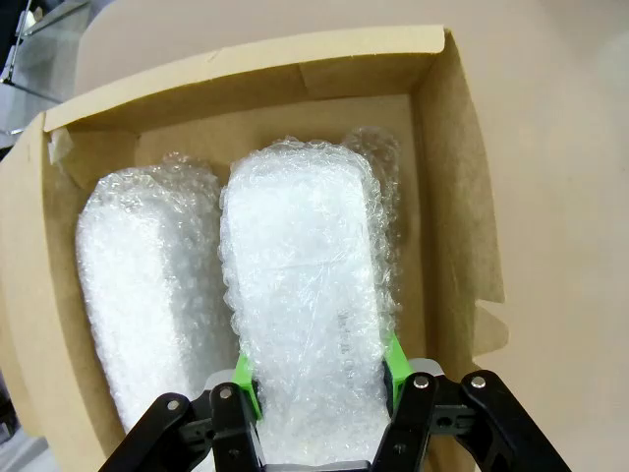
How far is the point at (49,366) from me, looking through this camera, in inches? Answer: Approx. 5.8 in.
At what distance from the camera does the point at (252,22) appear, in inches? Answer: Approx. 7.9 in.
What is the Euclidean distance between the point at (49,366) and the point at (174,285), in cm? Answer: Approx. 9.6 cm.
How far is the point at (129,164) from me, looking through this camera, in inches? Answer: Approx. 8.1 in.
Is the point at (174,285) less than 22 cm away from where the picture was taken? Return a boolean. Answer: True
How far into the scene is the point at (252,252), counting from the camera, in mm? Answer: Approx. 115 mm.
